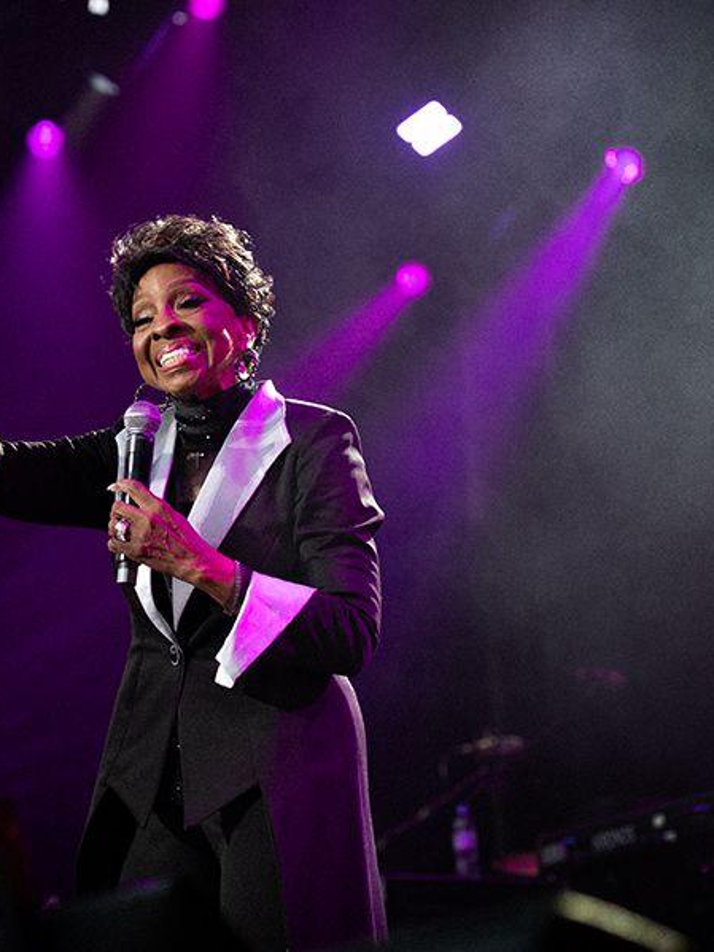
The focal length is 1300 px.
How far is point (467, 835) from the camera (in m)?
6.25
